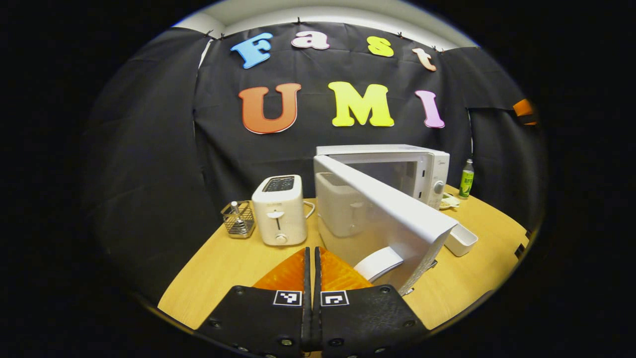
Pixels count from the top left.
(1) how far is the white toaster at <278, 209> from the wooden table at <224, 268> in real life
Solution: around 21.8 centimetres
(2) Tell me how far into the scene the white toaster at <278, 209> sits, measured from the camera.
Solution: around 33.9 centimetres
(3) What is the true 3D distance from the surface at <186, 229> to the surface at <285, 149>?
Solution: around 66.4 centimetres
(4) camera to the surface at <285, 149> distance pls
Solution: around 72.0 centimetres
(5) distance from camera to the surface at <366, 283>?
Solution: around 7.8 centimetres
(6) Please report the distance between the lens and the surface at <278, 203>.
Solution: around 33.5 centimetres
(7) Between the wooden table at <224, 268> and the surface at <276, 248>, what's closest to the camera?
Solution: the wooden table at <224, 268>
